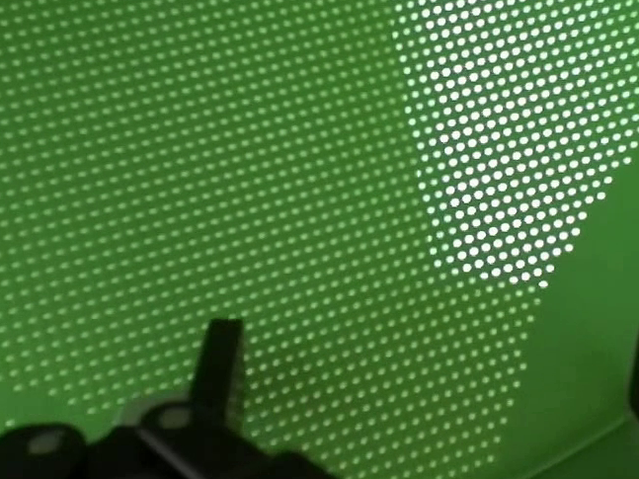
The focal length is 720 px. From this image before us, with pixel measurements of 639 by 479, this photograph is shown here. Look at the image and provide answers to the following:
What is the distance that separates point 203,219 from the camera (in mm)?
177

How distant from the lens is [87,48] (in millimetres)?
183

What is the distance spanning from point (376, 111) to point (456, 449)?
0.09 meters

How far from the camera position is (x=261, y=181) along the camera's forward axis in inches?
7.16

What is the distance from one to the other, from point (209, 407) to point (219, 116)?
0.09 m

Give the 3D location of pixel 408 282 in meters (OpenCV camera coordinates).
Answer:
(0.022, 0.011, 0.182)

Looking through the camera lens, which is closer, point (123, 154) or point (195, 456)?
point (195, 456)

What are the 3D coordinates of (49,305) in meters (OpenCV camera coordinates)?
(-0.063, 0.015, 0.166)

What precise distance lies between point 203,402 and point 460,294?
8.5cm

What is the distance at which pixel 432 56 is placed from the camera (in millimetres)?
196

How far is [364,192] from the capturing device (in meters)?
0.18

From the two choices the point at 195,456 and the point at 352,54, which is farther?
the point at 352,54

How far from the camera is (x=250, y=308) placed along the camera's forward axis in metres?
0.17

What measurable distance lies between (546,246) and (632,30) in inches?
2.73

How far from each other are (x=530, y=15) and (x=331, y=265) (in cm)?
9.1

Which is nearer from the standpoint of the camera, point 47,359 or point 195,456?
point 195,456

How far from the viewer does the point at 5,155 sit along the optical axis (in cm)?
17.2

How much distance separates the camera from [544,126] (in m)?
0.20

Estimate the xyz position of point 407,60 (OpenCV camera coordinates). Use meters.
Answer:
(0.023, -0.048, 0.195)

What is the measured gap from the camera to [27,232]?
0.17 m

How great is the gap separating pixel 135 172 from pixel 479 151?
0.09m
